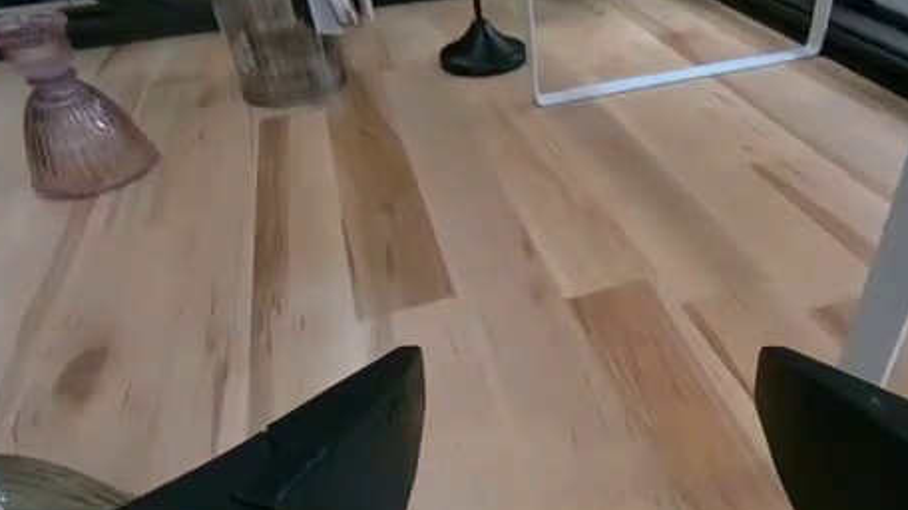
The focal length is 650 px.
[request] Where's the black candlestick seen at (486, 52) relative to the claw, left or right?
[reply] left
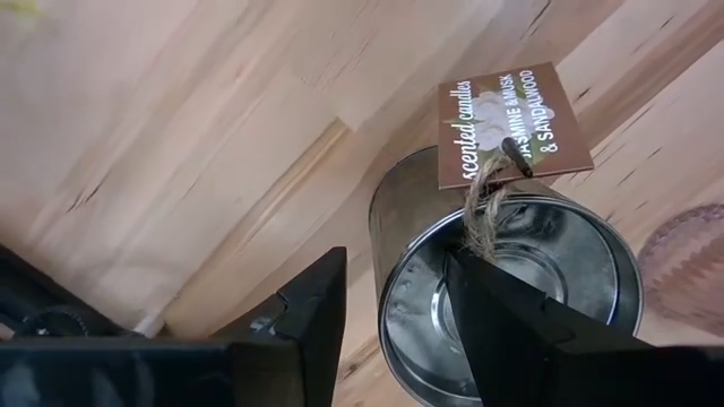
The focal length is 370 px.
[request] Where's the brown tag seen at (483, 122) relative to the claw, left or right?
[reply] right
